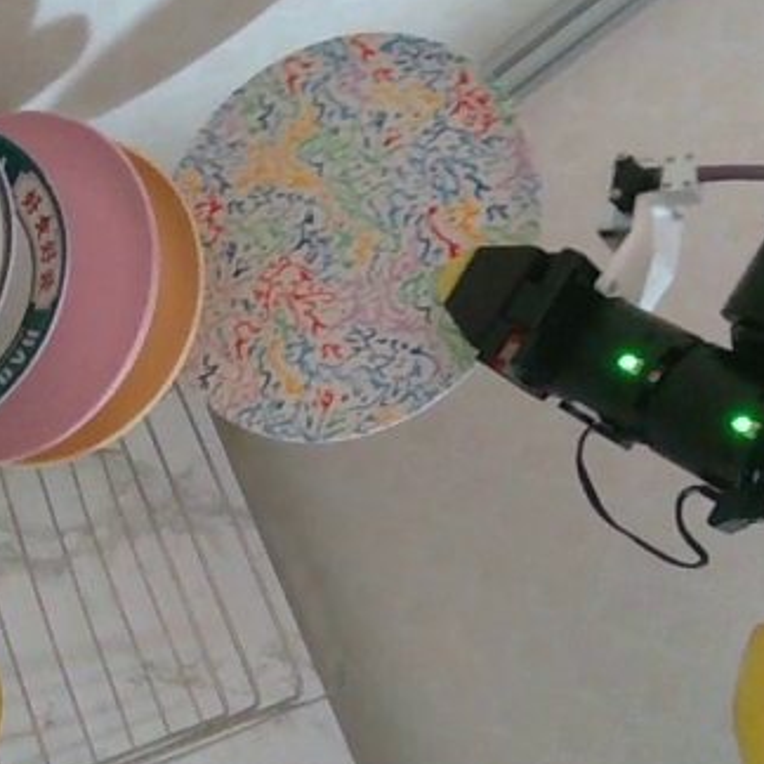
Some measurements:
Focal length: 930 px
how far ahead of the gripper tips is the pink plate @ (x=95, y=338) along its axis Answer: Approximately 13.4 in.
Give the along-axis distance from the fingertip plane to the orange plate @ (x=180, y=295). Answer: Approximately 15.0 in.
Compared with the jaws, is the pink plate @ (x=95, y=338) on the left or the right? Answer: Left.
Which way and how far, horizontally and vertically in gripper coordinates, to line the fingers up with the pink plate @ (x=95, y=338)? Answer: Left by 5.4 in, then down by 5.3 in.
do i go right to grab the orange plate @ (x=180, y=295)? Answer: No.
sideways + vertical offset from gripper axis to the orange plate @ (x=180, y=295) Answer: Left by 4.0 in, then down by 5.2 in.
